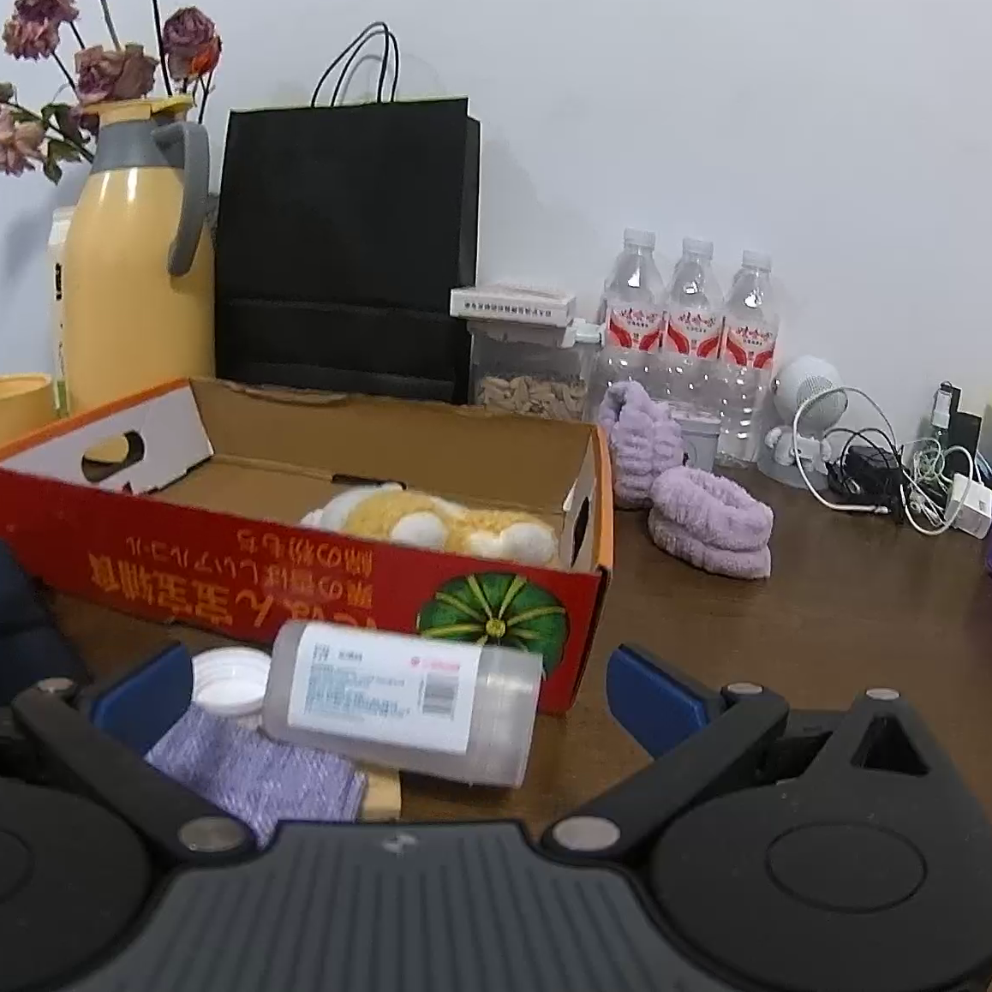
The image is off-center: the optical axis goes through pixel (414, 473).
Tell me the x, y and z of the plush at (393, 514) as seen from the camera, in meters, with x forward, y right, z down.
(0.264, -0.004, 0.007)
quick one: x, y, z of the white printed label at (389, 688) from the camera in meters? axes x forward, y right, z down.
(0.181, -0.004, 0.056)
